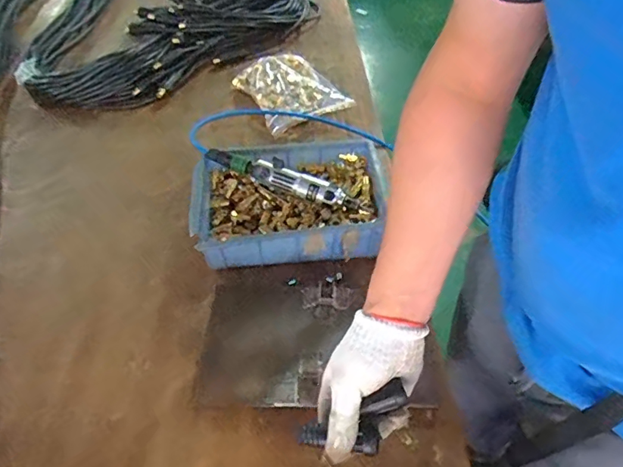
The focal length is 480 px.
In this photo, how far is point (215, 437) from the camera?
57.3 centimetres

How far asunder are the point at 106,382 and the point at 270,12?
102.9cm

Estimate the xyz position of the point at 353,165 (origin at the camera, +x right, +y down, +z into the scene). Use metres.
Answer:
(0.071, -0.116, 0.814)

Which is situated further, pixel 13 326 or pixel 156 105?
pixel 156 105

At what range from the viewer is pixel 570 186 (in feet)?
1.062

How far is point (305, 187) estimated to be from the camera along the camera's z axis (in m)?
0.749

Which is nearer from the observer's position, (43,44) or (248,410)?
(248,410)

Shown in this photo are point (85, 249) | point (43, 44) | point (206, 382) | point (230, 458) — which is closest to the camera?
point (230, 458)

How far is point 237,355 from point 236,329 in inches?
1.54

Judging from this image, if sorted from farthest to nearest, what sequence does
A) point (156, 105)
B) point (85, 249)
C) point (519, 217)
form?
1. point (156, 105)
2. point (85, 249)
3. point (519, 217)

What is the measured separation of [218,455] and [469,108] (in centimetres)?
46.3

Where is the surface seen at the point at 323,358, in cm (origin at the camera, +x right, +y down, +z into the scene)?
(1.5, 16.2, 62.3)

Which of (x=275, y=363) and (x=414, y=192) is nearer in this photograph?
(x=414, y=192)

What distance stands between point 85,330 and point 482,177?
549 millimetres

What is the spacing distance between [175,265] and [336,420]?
1.345ft

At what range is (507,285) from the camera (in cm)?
53.3

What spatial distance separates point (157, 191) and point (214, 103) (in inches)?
11.73

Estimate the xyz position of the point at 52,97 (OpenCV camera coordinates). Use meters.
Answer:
(-0.554, -0.291, 1.029)

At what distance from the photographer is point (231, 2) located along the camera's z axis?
4.267ft

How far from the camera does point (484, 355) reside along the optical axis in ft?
2.251

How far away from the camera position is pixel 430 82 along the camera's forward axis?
0.416m

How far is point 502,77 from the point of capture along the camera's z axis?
0.402m

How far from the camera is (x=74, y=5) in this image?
1357 mm
